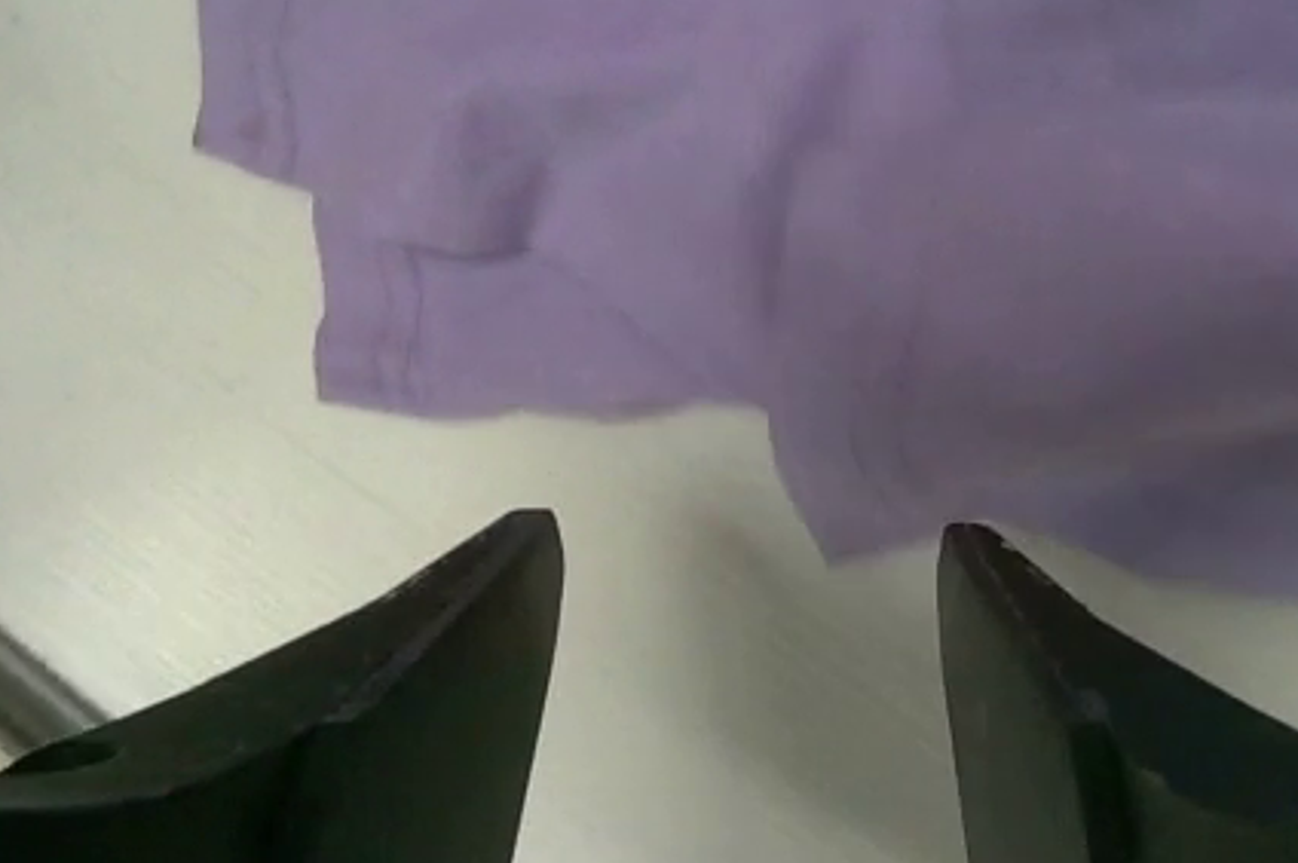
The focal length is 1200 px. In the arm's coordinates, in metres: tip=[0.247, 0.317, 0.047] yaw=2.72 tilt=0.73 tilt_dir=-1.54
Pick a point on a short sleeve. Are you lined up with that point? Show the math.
Short sleeve: pixel (460, 71)
Spot straight below the gripper: (832, 485)
Offset right in the image ~ -0.061 m
Offset up in the image ~ 0.059 m
Image right, in the arm's axes = (cos(yaw), sin(yaw)) = (cos(2.72), sin(2.72)) = (-0.912, 0.409)
Image up, in the arm's axes = (-sin(yaw), cos(yaw)) = (-0.409, -0.912)
Move = offset right * image right + offset up * image up = -0.061 * (-0.912, 0.409) + 0.059 * (-0.409, -0.912) = (0.032, -0.079) m
Target = tip + move = (0.247, 0.317) + (0.032, -0.079) = (0.279, 0.238) m
Length of the move = sqrt(0.032**2 + (-0.079)**2) = 0.085 m
Lined up (within 0.02 m)? 0.085 >= 0.02, so no
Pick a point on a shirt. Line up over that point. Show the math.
Shirt: pixel (1192, 130)
Spot straight below the gripper: (832, 485)
Offset right in the image ~ 0.047 m
Offset up in the image ~ 0.052 m
Image right, in the arm's axes = (cos(yaw), sin(yaw)) = (cos(2.72), sin(2.72)) = (-0.912, 0.409)
Image up, in the arm's axes = (-sin(yaw), cos(yaw)) = (-0.409, -0.912)
Move = offset right * image right + offset up * image up = 0.047 * (-0.912, 0.409) + 0.052 * (-0.409, -0.912) = (-0.064, -0.028) m
Target = tip + move = (0.247, 0.317) + (-0.064, -0.028) = (0.183, 0.289) m
Length of the move = sqrt((-0.064)**2 + (-0.028)**2) = 0.070 m
Lined up to begin with (within 0.02 m)? 0.070 >= 0.02, so no
